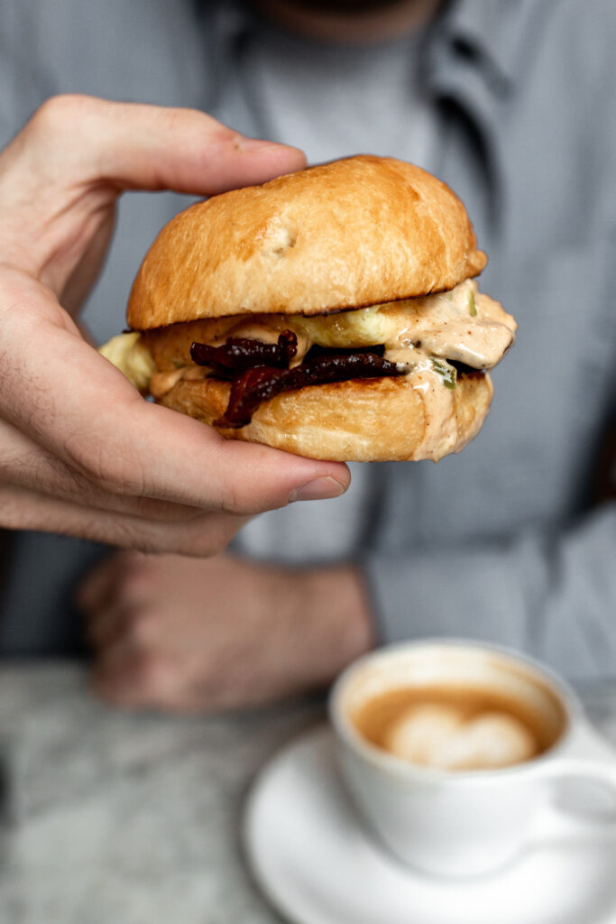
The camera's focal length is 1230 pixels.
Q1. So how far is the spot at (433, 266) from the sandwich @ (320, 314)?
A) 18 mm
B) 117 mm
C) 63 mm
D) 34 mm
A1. D)

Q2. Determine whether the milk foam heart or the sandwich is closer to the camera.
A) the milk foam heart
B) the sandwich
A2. B)

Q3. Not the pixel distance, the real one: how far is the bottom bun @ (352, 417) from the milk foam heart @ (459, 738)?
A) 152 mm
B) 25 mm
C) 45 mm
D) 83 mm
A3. A)

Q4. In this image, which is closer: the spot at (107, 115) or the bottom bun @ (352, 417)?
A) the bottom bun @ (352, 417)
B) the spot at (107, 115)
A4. A)

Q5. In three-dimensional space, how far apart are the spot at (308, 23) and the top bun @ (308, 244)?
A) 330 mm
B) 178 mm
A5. A)

